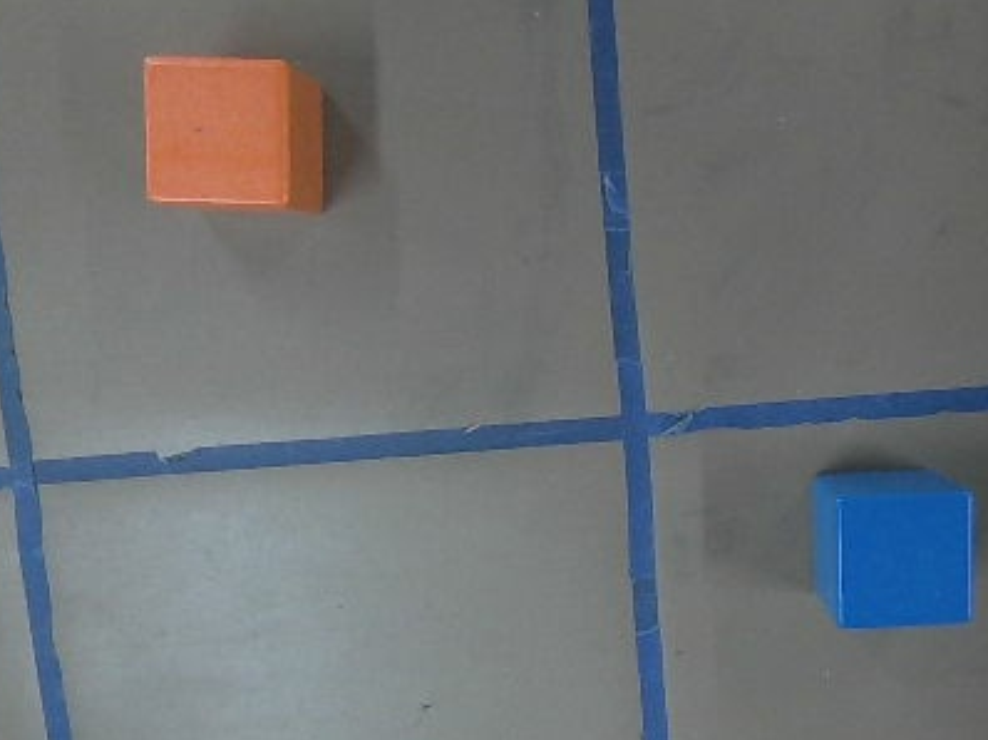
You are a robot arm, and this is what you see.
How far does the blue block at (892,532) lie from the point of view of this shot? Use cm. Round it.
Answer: 41 cm
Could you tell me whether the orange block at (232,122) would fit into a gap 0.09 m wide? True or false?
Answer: true
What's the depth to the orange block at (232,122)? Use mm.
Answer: 393 mm
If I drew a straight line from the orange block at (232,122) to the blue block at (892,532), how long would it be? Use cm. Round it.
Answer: 27 cm
